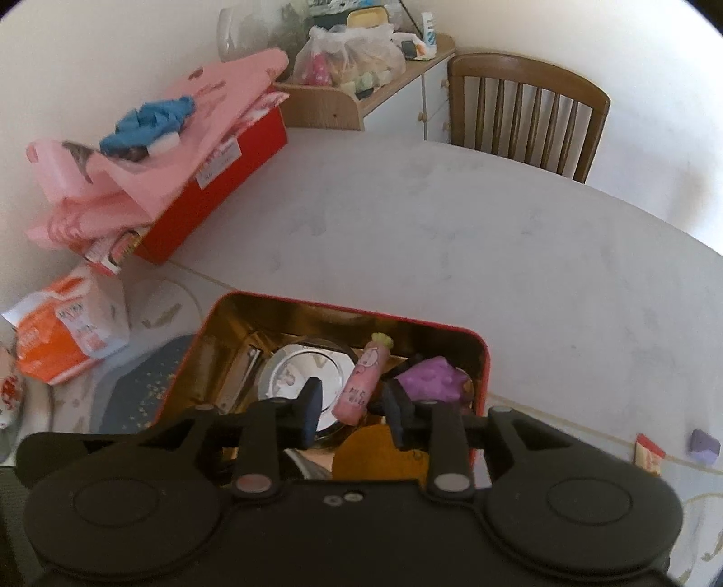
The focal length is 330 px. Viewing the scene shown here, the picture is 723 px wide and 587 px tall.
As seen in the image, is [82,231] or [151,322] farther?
[151,322]

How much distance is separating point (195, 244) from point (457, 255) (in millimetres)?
293

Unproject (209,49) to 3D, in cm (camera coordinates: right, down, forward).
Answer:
(-26.7, -47.7, 44.0)

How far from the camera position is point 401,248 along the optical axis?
1.018 feet

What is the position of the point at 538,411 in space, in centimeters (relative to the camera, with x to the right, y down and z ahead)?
(13.1, 7.3, 20.5)

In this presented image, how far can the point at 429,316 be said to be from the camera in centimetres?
26.4

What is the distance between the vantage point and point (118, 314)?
11.39 inches

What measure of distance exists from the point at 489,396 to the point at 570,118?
879mm

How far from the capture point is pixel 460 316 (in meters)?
0.260

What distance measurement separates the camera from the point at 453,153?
392 mm

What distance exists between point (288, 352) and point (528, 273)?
21.5 centimetres

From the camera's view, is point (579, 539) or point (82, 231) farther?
point (82, 231)

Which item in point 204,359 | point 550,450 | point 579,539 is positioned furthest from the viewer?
point 204,359

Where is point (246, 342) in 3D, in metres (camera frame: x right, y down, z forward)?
(-0.084, 0.027, 0.254)

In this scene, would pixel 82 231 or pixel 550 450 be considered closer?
pixel 550 450

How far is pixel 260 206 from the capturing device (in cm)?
38.6

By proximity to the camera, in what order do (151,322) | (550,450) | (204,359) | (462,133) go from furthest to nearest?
(462,133) → (151,322) → (204,359) → (550,450)

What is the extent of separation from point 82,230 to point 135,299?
116mm

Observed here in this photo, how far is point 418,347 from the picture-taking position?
0.209 m

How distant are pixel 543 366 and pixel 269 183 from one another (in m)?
0.380

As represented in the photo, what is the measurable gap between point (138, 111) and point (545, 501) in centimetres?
45.9

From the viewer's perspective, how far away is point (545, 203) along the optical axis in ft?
1.045

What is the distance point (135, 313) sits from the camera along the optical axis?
31.8 centimetres
